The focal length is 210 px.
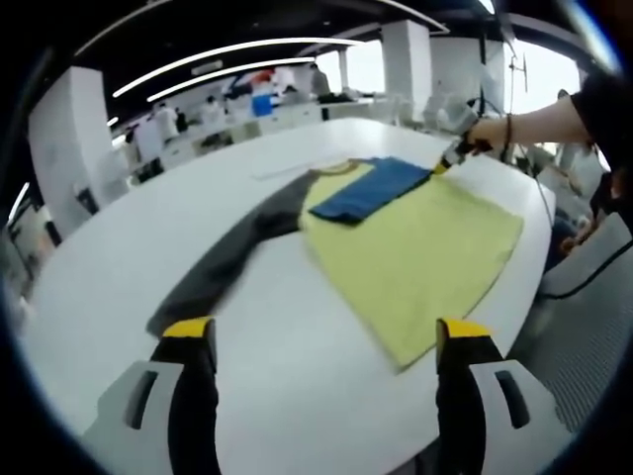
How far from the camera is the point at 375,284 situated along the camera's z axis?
230mm

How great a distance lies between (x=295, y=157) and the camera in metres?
0.608

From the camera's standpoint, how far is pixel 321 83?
4.014 meters

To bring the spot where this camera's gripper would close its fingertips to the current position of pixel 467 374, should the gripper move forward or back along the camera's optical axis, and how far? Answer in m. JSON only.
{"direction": "back", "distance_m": 0.073}

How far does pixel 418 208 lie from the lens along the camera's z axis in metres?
0.340

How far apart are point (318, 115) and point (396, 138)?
2.008 m

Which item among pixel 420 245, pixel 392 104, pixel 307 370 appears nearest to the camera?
pixel 307 370

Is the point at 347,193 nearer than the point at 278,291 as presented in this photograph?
No

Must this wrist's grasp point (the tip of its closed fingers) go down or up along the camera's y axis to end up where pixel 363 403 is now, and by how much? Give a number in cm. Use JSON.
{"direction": "down", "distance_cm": 9.2}

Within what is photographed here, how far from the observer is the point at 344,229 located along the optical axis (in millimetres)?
312

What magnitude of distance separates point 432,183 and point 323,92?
4853 mm

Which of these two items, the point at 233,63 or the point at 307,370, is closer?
the point at 307,370

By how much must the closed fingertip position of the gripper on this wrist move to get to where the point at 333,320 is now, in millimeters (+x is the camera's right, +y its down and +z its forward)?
(12, 38, 77)

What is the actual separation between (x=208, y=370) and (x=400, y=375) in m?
0.157

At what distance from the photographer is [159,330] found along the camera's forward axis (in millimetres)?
188

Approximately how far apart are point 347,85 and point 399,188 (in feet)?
20.214

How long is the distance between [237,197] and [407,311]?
41.0 centimetres

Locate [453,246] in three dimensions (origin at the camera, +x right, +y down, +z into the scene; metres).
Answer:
(0.184, 0.019, 0.259)

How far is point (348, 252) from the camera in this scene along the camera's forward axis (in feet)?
0.900

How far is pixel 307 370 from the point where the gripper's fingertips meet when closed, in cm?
8.3

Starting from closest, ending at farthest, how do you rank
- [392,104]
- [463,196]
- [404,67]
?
1. [463,196]
2. [392,104]
3. [404,67]

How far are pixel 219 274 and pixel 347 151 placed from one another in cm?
51.6

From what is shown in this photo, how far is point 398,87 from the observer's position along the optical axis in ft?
11.435

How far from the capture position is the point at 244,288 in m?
0.242

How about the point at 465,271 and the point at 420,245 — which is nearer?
the point at 465,271

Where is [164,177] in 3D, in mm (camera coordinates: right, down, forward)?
(-723, -253, 726)

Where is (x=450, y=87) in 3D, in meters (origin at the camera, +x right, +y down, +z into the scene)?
(2.746, -3.169, 3.116)
